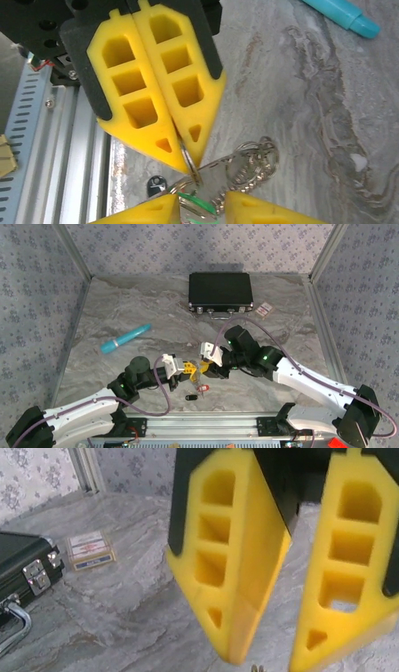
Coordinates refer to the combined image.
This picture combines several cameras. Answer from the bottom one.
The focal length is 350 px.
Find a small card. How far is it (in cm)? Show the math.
Pixel: (91, 549)
Edge pixels: (68, 555), (110, 544)
Apparent size = √((110 − 68)² + (555 − 544)²) = 43 px
Physical size ≈ 6.0 cm
Distance = focal length × physical size / apparent size = 350 × 6.0 / 43 = 48.8 cm
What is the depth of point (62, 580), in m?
0.481
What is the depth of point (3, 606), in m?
0.392
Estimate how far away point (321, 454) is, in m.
0.125
